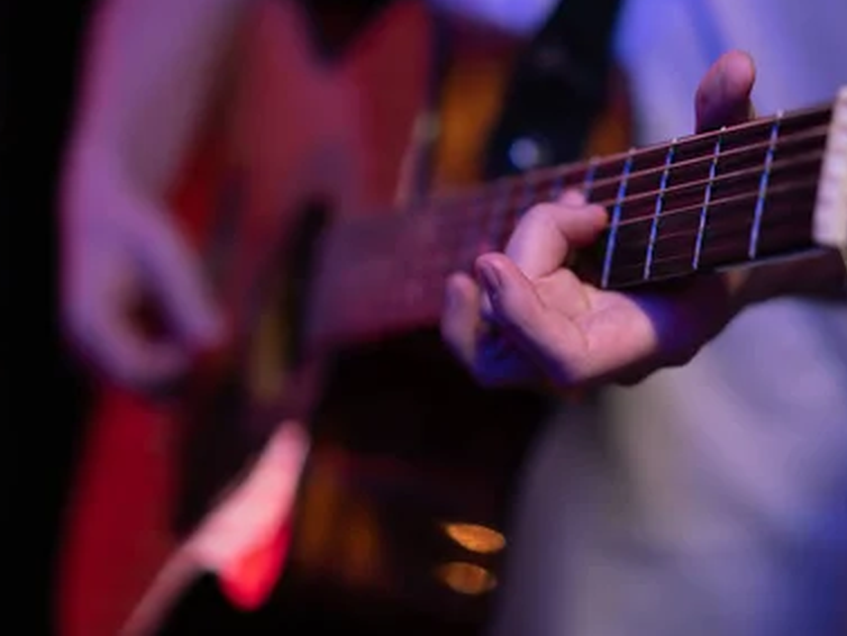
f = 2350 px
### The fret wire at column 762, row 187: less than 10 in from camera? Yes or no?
no

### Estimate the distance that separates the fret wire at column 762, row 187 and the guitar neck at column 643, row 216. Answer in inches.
2.2 in

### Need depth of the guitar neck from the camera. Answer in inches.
28.9 in

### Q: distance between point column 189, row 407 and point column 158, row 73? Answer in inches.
6.2 in

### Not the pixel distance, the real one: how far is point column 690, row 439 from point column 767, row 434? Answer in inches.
1.1 in

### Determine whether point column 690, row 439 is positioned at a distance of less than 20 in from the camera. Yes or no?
no

